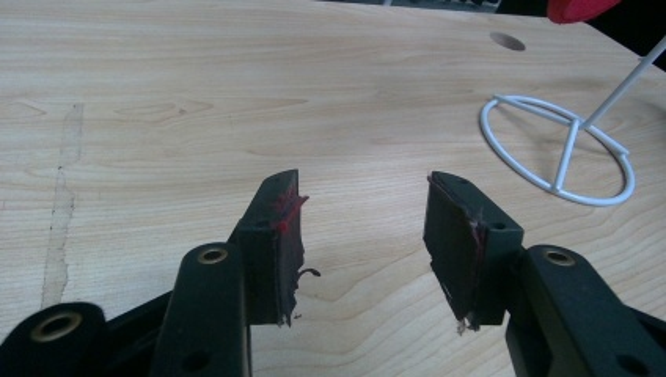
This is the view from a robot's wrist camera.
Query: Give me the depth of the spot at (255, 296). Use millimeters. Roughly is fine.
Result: 78
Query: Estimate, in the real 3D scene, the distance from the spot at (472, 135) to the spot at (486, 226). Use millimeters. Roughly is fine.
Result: 235
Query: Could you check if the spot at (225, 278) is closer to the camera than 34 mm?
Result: Nope.
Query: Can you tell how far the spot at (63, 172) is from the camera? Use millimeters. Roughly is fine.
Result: 186
